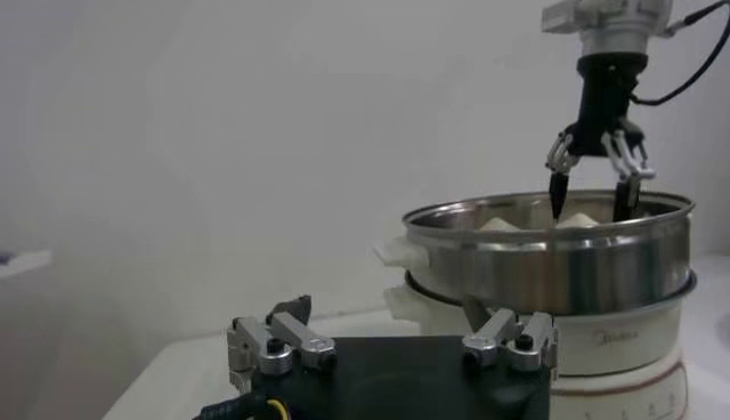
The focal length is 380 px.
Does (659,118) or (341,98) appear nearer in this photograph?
(341,98)

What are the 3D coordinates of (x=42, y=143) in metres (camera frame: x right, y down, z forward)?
(-0.552, -0.119, 0.628)

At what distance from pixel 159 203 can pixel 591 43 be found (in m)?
0.691

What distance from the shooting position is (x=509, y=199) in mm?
559

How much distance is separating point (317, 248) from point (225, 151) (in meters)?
0.246

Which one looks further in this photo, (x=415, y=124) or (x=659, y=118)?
(x=659, y=118)

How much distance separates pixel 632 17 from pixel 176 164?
2.234 feet

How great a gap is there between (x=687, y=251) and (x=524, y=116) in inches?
18.99

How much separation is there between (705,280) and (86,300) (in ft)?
3.824

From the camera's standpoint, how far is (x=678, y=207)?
36.7cm

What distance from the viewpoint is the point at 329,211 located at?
2.360 feet

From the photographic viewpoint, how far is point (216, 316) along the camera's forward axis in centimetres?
71.4

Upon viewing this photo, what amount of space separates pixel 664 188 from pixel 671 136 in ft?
0.368

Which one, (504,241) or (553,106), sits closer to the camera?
(504,241)

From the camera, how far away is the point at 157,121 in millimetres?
650

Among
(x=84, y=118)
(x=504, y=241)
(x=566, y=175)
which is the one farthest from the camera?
(x=84, y=118)

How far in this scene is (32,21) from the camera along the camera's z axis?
602 mm

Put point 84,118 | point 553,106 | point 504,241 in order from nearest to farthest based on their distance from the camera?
point 504,241 < point 84,118 < point 553,106

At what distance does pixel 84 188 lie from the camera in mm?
647

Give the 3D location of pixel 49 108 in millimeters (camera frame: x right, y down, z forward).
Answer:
(-535, -175, 622)

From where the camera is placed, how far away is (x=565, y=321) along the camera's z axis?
0.301m

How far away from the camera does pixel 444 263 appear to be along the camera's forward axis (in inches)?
13.91

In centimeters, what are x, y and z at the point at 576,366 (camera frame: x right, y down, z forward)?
(17.5, 12.8, 31.1)
